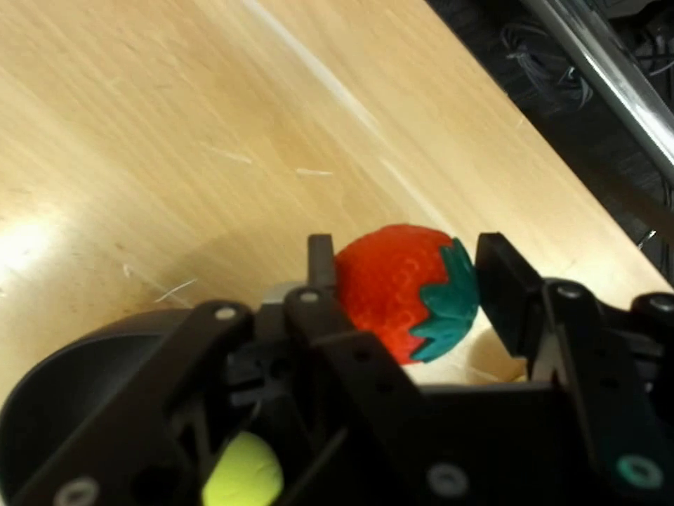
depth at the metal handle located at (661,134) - 30.9 cm.
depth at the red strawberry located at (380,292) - 14.5 cm.
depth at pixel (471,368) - 29.4 cm.
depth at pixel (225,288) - 27.7 cm.
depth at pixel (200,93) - 25.4 cm.
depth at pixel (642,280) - 28.5 cm.
